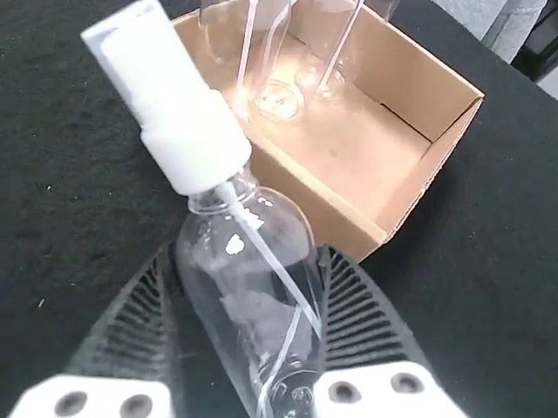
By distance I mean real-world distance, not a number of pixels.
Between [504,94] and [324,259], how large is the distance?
31.0 centimetres

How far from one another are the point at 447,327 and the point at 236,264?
15.5cm

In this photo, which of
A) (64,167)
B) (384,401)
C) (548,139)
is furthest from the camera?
(548,139)

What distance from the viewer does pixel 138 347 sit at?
92 mm

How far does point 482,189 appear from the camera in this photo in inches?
10.91

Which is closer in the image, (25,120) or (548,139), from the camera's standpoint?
(25,120)

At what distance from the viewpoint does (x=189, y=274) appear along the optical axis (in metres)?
0.12

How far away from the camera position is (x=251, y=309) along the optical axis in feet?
0.38

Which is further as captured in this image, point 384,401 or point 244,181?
point 244,181

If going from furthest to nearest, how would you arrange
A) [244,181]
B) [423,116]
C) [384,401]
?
1. [423,116]
2. [244,181]
3. [384,401]

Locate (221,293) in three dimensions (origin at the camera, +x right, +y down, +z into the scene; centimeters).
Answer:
(-1.5, 2.6, 11.4)

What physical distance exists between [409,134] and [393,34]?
0.227 feet

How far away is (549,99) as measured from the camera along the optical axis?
35.9 cm

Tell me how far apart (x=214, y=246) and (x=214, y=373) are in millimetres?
87

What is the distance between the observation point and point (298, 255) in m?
0.12

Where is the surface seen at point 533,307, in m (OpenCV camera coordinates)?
(0.154, 0.062, 0.235)

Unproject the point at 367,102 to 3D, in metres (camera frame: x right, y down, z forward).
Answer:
(0.069, -0.076, 0.294)

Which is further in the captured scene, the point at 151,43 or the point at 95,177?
the point at 95,177

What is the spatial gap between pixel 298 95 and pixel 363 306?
0.20 metres

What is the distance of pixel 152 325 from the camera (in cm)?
9.9

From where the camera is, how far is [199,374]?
17.1 centimetres

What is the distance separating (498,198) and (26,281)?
0.29 m

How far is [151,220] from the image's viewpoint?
0.668ft
